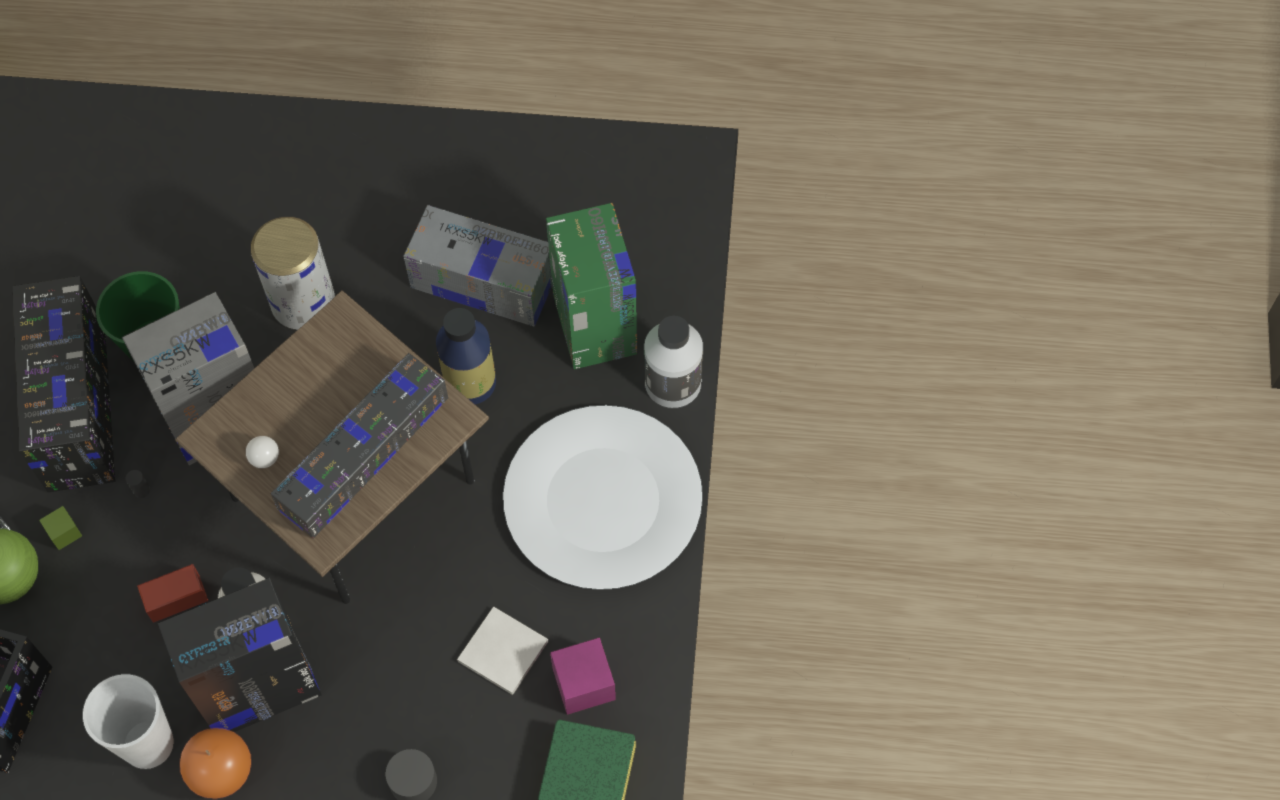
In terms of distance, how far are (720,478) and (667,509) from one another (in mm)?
777

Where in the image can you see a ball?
[262,452]

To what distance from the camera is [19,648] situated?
1.840 m

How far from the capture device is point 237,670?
176.9 centimetres

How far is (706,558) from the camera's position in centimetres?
270.3

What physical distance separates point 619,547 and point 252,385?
0.382 metres

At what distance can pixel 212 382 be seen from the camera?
1905 mm

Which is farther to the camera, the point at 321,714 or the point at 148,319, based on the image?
the point at 148,319

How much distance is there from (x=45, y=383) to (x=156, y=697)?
1.121ft

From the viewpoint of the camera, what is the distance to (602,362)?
2.057 m

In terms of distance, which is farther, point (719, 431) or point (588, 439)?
point (719, 431)

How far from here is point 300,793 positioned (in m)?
1.869

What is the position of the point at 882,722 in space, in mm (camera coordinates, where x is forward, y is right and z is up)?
(2604, 311, -413)

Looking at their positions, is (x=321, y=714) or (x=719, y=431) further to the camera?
(x=719, y=431)

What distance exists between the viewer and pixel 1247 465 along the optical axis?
2754mm

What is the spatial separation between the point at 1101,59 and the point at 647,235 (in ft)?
3.920

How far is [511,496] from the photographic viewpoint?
198.1 cm

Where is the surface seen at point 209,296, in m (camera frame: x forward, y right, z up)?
(1.903, -0.403, 0.097)
